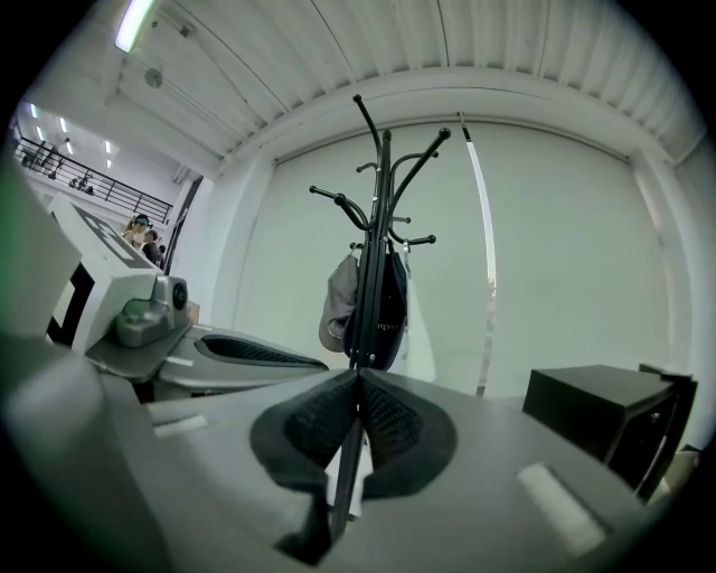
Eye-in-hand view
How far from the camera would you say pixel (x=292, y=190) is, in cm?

approx. 125.6 cm

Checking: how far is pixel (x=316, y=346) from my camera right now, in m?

approx. 0.894 m

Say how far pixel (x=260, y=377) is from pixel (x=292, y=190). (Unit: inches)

approx. 60.8 in

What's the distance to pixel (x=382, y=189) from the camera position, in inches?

approx. 14.7 in

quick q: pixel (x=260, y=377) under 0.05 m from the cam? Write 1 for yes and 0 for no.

0

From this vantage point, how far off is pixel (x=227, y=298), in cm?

approx. 118.8 cm

